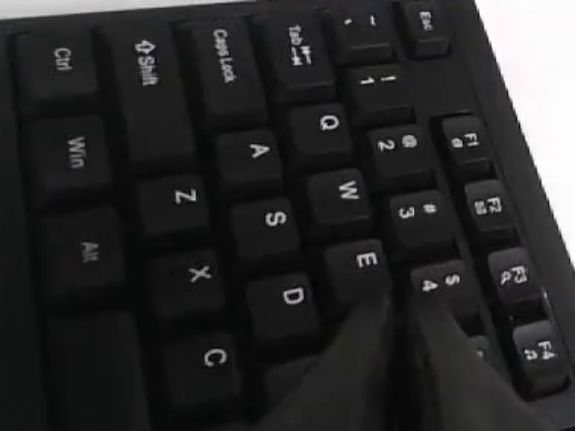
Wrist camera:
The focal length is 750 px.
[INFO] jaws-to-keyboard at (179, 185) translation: 2.0 inches to the left, then 0.4 inches up, then 2.5 inches forward
